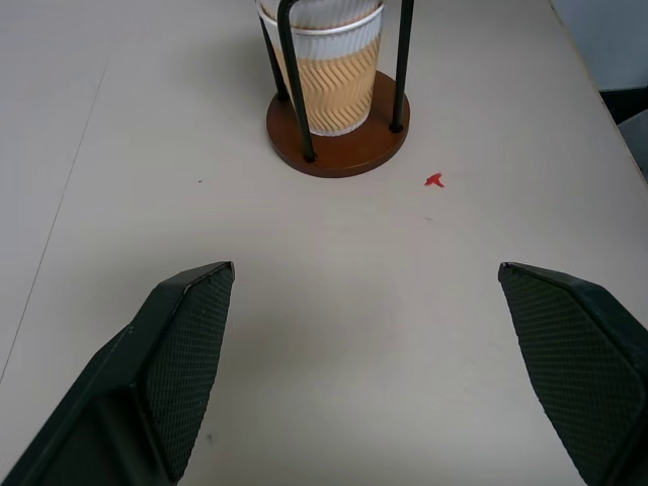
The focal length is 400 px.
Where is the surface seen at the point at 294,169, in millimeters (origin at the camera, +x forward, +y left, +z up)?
(275, 22, 52)

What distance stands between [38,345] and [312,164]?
0.199m

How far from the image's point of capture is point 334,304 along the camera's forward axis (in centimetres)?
22.3

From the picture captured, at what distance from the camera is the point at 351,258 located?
0.239m

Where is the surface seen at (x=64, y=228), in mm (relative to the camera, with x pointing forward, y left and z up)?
(268, 179, 11)

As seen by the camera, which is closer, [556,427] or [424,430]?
[556,427]

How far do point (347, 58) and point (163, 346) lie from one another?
191 mm

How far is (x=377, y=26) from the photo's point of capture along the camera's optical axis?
20.8 centimetres

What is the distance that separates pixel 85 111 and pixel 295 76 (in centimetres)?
21.6

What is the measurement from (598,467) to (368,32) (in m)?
0.205

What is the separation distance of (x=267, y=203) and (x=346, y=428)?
0.146m

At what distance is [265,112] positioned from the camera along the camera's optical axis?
30.2 centimetres

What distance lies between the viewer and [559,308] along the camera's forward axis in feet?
0.257

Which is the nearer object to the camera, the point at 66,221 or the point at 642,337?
the point at 642,337

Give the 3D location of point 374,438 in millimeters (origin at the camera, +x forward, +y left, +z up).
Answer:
(193, -24, -95)

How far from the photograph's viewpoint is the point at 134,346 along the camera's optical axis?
0.208ft

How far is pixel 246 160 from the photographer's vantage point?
0.282m

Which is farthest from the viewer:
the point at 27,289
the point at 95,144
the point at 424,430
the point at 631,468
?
the point at 95,144

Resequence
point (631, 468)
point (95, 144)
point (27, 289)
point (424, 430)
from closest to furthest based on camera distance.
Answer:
point (631, 468) → point (424, 430) → point (27, 289) → point (95, 144)

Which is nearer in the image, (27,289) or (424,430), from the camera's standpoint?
(424,430)

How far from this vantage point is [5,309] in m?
0.243

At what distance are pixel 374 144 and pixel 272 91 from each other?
102mm

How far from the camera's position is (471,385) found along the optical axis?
0.201 metres
